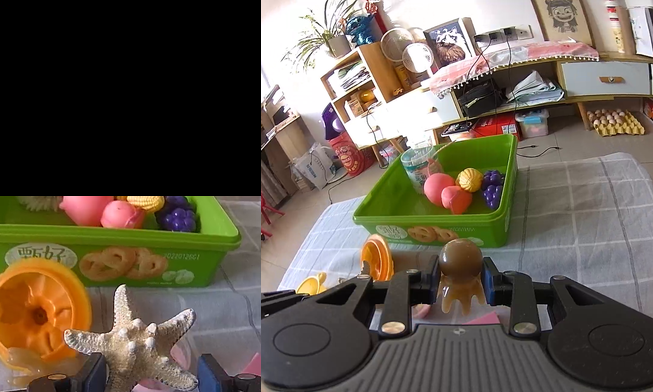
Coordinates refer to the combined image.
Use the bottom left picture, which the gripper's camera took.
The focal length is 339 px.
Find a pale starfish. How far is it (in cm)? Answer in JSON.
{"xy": [139, 352], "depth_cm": 15.8}
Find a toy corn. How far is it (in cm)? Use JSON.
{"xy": [140, 197], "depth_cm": 35.2}
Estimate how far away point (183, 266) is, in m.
0.31
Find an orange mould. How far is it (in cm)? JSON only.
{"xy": [36, 316], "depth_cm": 25.1}
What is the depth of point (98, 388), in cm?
12.9
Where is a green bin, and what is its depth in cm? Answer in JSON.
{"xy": [105, 255], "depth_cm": 28.2}
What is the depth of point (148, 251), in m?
0.29
